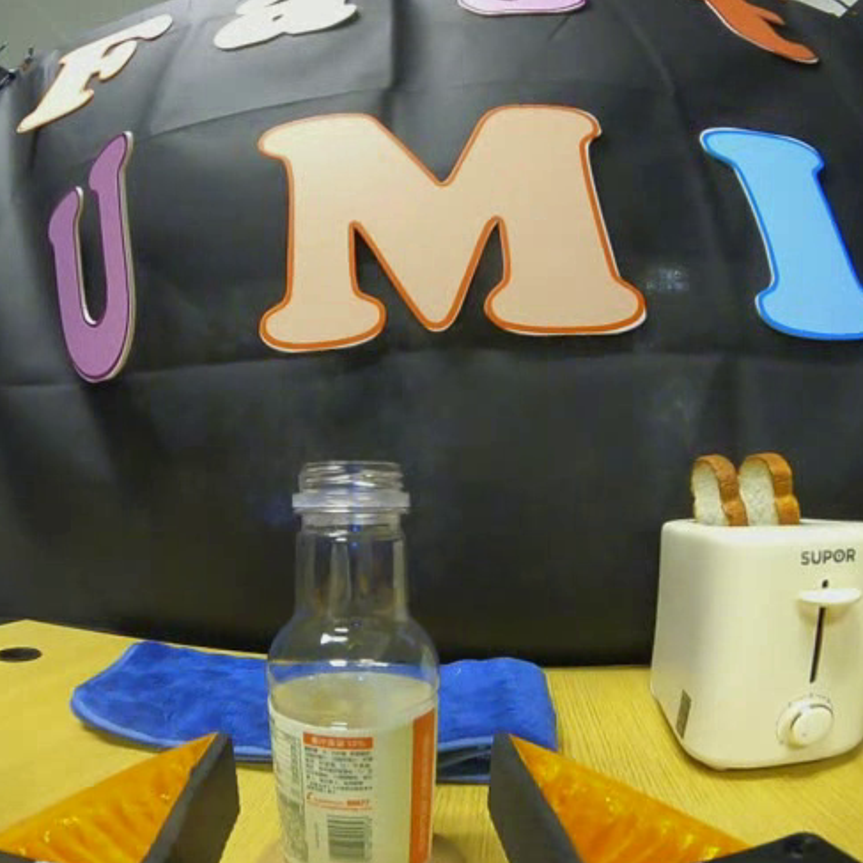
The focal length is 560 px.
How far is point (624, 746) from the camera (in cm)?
33.2
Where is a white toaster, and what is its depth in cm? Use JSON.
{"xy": [775, 589], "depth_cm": 24.4}
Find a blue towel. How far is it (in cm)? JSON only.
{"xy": [176, 695], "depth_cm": 38.0}
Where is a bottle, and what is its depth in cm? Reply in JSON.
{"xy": [349, 654], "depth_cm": 17.5}
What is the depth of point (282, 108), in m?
0.52
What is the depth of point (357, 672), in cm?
17.3
